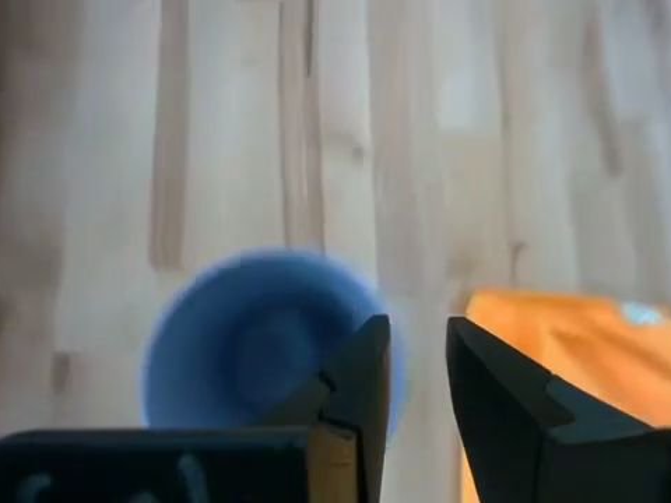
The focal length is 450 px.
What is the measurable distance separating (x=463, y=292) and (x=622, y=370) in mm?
105

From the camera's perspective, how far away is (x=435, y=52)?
0.307m

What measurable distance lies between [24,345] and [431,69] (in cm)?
29.1

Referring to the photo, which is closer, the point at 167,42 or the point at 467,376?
the point at 467,376

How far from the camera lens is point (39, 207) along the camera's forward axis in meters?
0.267

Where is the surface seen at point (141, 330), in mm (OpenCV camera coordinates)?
(-105, 43, 257)

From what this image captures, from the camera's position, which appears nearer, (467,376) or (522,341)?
(467,376)

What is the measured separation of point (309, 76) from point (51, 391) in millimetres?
233

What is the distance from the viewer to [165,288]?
0.860 feet

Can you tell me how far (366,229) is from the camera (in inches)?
10.92

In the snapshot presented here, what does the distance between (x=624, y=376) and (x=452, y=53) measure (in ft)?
0.778

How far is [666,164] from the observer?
304 mm

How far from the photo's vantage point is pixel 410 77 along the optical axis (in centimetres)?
30.2

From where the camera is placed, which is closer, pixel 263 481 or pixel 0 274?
pixel 263 481

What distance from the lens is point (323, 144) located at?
0.287 meters

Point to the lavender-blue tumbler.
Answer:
(249,356)

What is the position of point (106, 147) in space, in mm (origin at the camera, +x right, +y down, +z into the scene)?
(-132, -61, 276)

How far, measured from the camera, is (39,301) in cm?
25.6
